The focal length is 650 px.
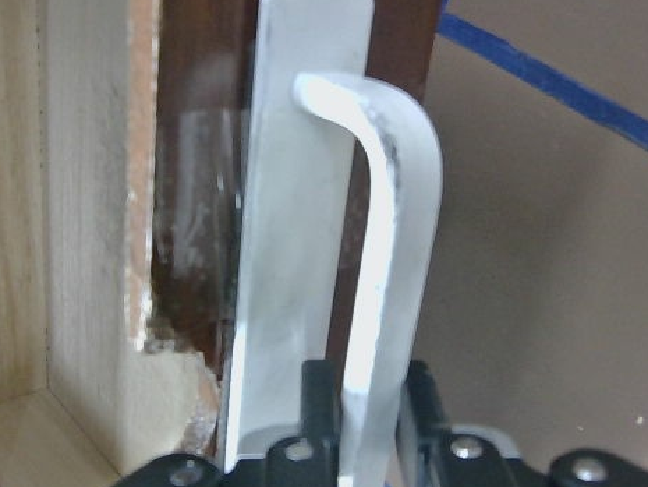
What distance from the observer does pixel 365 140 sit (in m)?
0.118

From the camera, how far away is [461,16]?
283 millimetres

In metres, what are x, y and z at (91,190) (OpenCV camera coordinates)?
(-0.109, -0.025, 0.304)

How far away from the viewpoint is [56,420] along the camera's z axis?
375 mm

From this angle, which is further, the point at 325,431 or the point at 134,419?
the point at 134,419

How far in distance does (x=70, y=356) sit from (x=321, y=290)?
261 mm

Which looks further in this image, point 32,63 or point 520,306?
point 32,63

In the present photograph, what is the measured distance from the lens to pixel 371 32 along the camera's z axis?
14.0cm

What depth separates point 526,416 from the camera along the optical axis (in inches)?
11.58

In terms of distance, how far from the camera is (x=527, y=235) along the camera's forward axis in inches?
10.94

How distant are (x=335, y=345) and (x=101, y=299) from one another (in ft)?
0.637

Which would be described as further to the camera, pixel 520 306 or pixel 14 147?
pixel 14 147

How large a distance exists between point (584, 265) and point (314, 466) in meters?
0.189

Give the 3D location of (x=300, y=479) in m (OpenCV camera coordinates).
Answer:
(-0.004, 0.037, 0.102)

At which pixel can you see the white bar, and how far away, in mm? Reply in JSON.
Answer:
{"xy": [385, 251], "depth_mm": 120}

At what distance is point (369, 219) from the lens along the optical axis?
12.2 centimetres

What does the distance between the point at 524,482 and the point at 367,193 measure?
69mm

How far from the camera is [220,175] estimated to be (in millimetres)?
130
